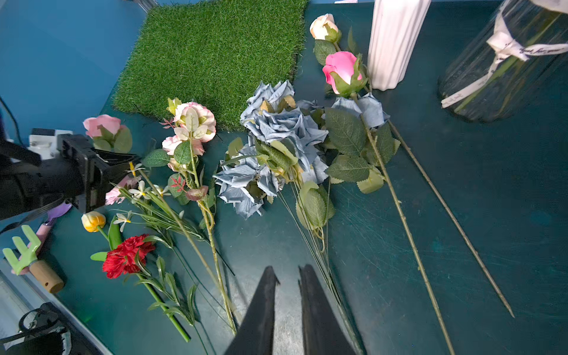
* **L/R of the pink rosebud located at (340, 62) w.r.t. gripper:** right
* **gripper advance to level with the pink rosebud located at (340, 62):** 23.7 cm
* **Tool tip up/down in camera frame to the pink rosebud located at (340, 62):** up
